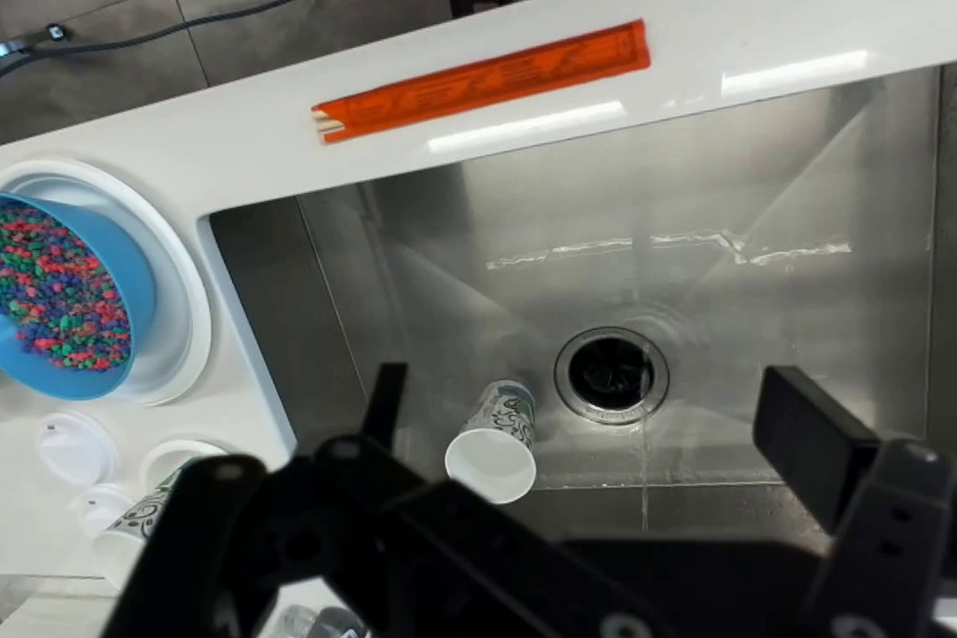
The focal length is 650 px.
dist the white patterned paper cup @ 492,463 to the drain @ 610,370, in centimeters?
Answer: Roughly 15.7 centimeters.
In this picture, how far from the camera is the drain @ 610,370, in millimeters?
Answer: Somewhere near 673 millimeters.
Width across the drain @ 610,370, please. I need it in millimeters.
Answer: Probably around 113 millimeters.
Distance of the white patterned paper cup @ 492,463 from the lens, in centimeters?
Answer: It's roughly 63.3 centimeters from the lens.
